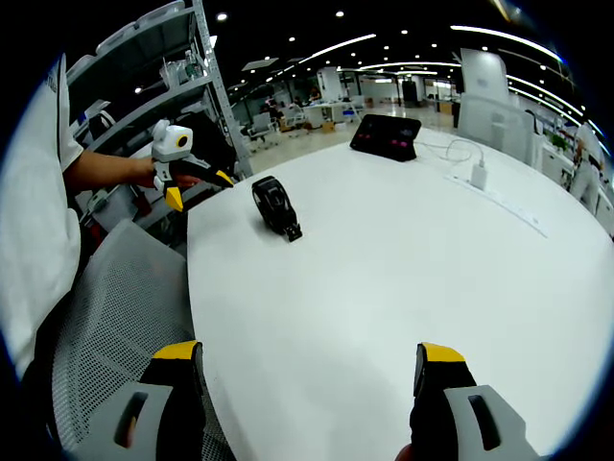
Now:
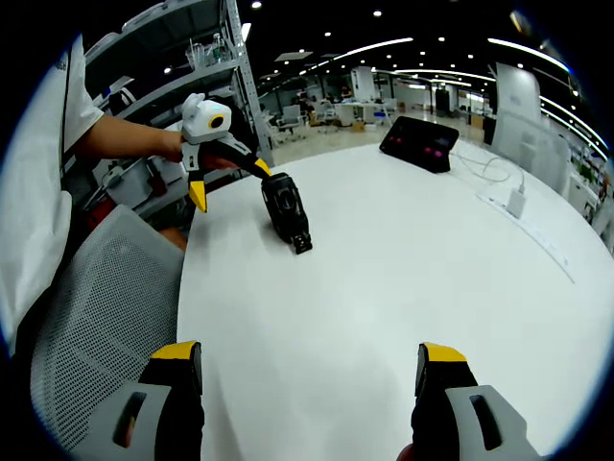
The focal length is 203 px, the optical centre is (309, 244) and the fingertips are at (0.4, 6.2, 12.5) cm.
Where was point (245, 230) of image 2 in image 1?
[240, 228]
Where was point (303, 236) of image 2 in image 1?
[293, 227]
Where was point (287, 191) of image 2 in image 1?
[276, 190]
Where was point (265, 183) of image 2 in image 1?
[255, 186]
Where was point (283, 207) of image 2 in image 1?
[274, 204]
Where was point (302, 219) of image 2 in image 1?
[290, 213]
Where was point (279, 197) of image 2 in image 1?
[270, 195]
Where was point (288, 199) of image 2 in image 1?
[278, 196]
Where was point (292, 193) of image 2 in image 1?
[280, 191]
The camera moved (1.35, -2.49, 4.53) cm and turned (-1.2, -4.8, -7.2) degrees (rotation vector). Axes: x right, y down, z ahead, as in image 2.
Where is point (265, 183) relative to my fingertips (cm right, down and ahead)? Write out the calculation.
In image 1: (255, 186)
Lens distortion: small
Without the rotation = (255, 186) rotated by (1.2, 4.8, 7.2) degrees = (280, 177)
Shift in x = 280 - 265 = 15 px
Pixels from centre = 280 - 309 = -29 px
Depth = (focal length * move right - pixels from centre * move ahead) / shift = (203 * 1.35 - (-29) * 4.53) / 15 = (274.05 - (-131.37)) / 15 = 405.42 / 15 = 27.0 cm
Right of the camera: about -6.2 cm
Down from the camera: about -8.4 cm
From the fingertips = (right, down, depth) - fingertips = (-6.2, -8.4, 27.0) - (0.4, 6.2, 12.5) = (-6.6, -14.6, 14.5) cm
Between the fingers? no
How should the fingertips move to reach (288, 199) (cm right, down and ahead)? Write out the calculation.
In image 1: (278, 196)
Lens distortion: too large to triangulate
Estimated depth: about 26.0 cm
Right of the camera: about -2.8 cm
Down from the camera: about -5.9 cm
From the fingertips = (right, down, depth) - fingertips = (-2.8, -5.9, 26.0) - (0.4, 6.2, 12.5) = (-3.2, -12.1, 13.5) cm
Between the fingers? no
